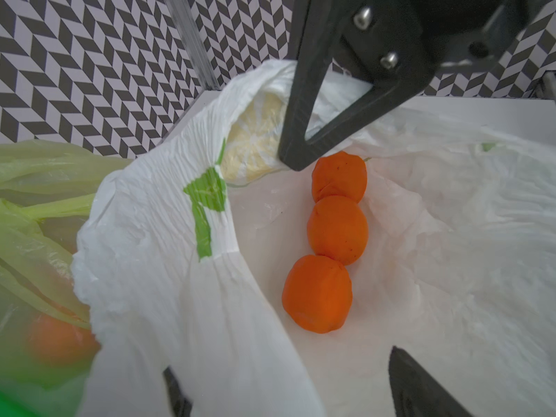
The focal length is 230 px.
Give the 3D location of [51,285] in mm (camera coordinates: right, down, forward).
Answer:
(-195, 63, 199)

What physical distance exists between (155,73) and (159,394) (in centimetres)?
57.9

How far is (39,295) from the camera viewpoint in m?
0.20

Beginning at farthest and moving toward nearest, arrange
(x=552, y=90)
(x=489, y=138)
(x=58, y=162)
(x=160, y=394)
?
(x=552, y=90), (x=58, y=162), (x=489, y=138), (x=160, y=394)

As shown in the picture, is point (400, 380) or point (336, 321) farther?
point (336, 321)

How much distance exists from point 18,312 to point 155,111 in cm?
42.2

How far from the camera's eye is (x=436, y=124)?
11.5cm

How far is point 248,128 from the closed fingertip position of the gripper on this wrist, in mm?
98

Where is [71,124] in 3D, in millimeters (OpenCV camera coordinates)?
(-327, -124, 380)

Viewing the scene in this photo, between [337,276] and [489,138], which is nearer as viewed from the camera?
[489,138]

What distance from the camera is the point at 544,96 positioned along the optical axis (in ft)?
1.34

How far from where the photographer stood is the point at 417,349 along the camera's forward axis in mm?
223

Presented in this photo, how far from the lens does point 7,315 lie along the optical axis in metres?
0.19

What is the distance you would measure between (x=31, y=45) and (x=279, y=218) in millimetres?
403

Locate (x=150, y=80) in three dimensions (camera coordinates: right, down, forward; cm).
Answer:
(-25.9, -24.4, 49.4)

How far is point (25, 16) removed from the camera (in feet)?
1.07

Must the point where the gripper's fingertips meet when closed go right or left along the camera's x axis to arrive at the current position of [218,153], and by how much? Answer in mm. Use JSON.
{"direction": "left", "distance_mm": 28}

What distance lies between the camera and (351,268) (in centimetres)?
28.2

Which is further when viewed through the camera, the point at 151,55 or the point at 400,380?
the point at 151,55

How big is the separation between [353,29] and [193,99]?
0.59 m

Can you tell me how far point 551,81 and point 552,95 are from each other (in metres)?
0.03

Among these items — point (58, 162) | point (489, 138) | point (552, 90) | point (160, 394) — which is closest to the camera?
point (160, 394)

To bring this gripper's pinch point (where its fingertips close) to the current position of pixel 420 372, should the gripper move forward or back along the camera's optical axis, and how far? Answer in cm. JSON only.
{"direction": "back", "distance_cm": 1.9}

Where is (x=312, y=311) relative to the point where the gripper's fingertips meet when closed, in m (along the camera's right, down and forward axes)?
(0.032, 0.036, 0.123)

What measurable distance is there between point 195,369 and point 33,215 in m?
0.22

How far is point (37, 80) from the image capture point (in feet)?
1.12

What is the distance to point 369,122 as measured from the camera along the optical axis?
11.7cm
